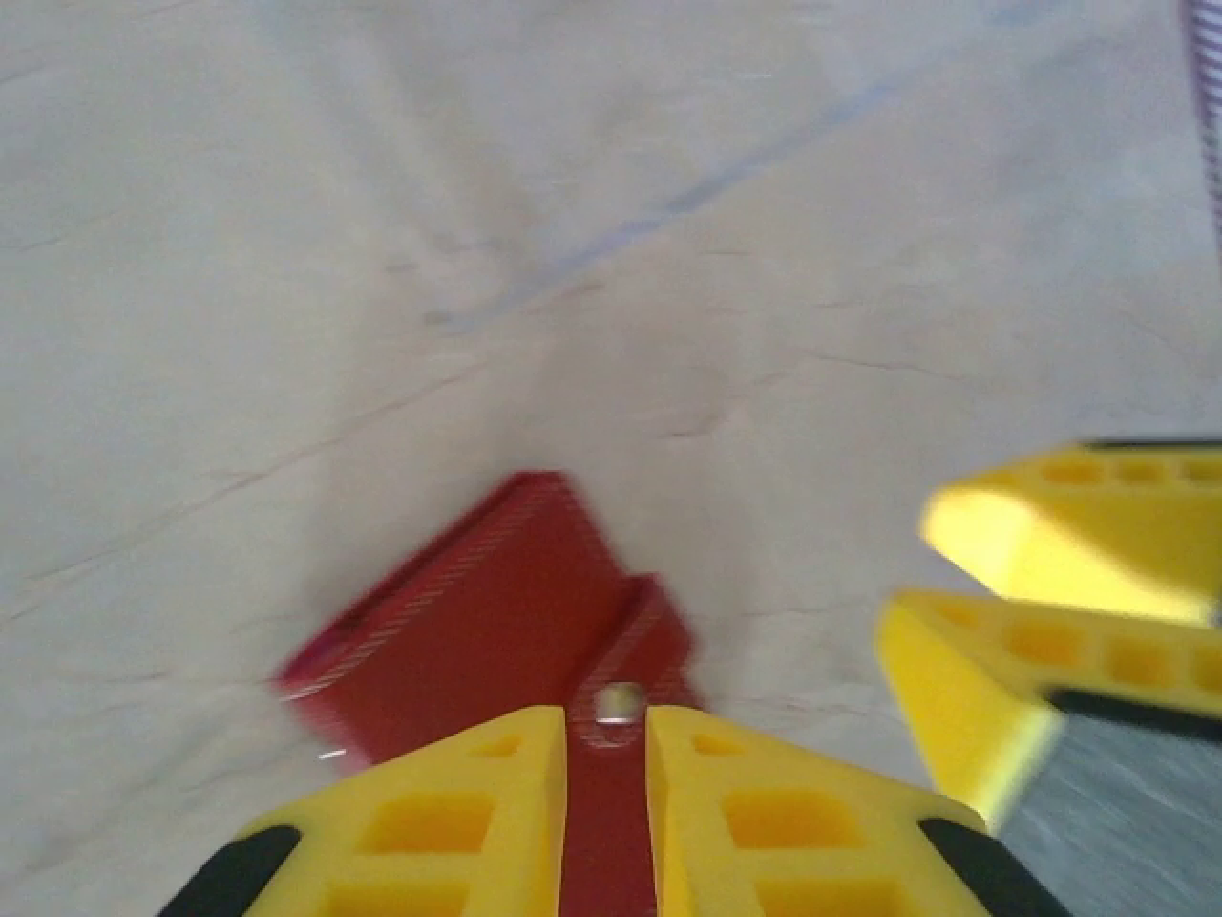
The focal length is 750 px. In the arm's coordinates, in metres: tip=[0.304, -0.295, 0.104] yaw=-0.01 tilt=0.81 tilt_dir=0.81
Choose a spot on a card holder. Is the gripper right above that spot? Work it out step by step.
Card holder: pixel (468, 631)
Going straight down, the gripper lands at: (403, 670)
Gap right in the picture ≈ 0.014 m
Gap up in the picture ≈ 0.007 m
Picture right, in the arm's axes = (cos(yaw), sin(yaw)) = (cos(-0.01), sin(-0.01)) = (1.000, -0.010)
Picture up, in the arm's axes = (-sin(yaw), cos(yaw)) = (0.010, 1.000)
Move = gap right × picture right + gap up × picture up = 0.014 × (1.000, -0.010) + 0.007 × (0.010, 1.000) = (0.014, 0.007) m
Goal = tip + move = (0.304, -0.295) + (0.014, 0.007) = (0.318, -0.288) m
Distance to move = √(0.014² + 0.007²) = 0.016 m
Lined up (within 0.02 m)? 0.016 < 0.02, so yes
